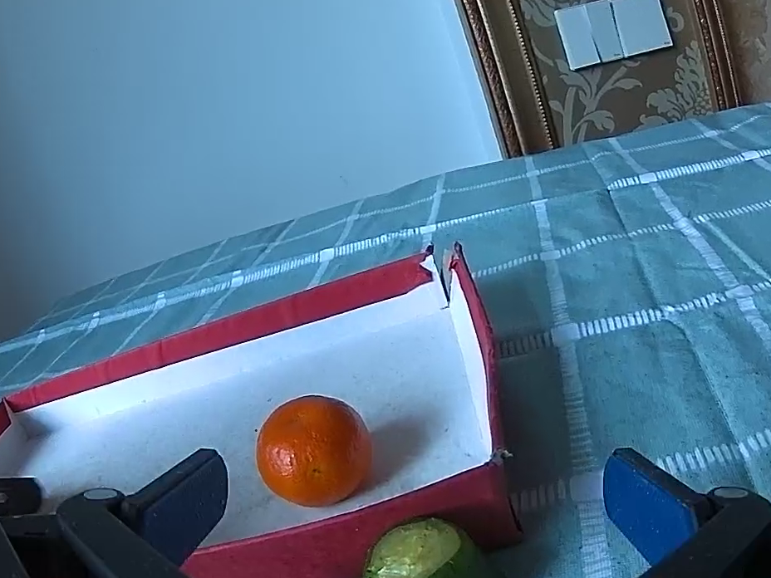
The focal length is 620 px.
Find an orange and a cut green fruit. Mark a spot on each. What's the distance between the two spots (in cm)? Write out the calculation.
Orange: at (313, 450), depth: about 21.0 cm
Cut green fruit: at (436, 575), depth: about 14.5 cm
Difference in the image plane: about 4.4 cm
Depth difference = 21.0 - 14.5 = 6.5 cm
Distance = sqrt(difference in the image plane^2 + depth difference^2) = sqrt(4.4^2 + 6.5^2) = 7.8 cm
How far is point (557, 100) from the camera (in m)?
0.799
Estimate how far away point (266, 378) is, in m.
0.330
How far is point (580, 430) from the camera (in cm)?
21.9
